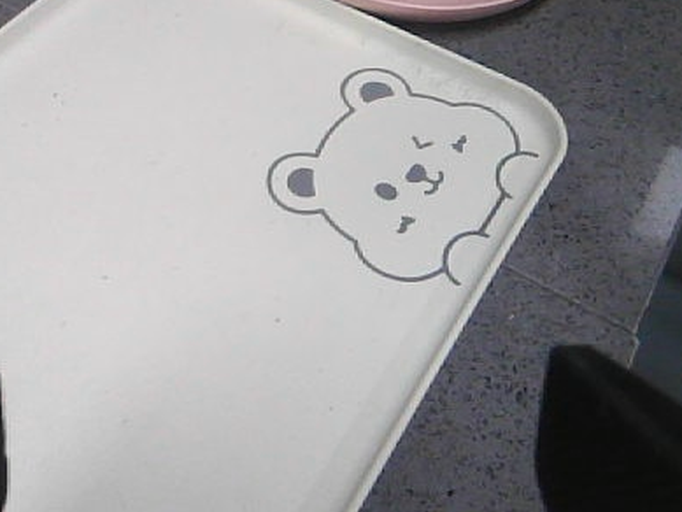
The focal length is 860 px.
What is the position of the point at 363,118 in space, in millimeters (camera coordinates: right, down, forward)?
(11, -67, 421)

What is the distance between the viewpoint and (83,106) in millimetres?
406

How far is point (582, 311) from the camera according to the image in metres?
0.38

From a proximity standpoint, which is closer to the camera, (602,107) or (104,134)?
(104,134)

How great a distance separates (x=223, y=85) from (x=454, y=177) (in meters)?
0.12

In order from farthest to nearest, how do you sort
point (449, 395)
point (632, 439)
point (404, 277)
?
point (404, 277) → point (449, 395) → point (632, 439)

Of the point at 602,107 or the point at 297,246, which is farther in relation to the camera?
the point at 602,107

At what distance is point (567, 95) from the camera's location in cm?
44.8

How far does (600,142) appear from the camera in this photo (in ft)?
1.42

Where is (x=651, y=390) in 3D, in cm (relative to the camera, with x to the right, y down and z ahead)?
(3.6, 1.6, 10.8)

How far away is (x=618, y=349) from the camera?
37.0 centimetres

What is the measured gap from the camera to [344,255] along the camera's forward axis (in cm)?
37.6

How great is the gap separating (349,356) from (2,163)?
180 mm

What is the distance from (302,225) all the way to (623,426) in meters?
0.29

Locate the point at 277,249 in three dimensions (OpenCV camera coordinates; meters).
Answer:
(-0.027, -0.002, 0.374)

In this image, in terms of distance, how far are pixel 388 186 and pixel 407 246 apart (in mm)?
33

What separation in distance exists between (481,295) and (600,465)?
259 millimetres

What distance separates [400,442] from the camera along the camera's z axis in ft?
1.10

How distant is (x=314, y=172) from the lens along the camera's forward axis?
39.9 centimetres

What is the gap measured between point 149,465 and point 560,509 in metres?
0.22

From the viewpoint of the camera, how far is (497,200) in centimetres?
40.2

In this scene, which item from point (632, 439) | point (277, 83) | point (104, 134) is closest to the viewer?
point (632, 439)

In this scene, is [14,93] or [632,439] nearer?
[632,439]
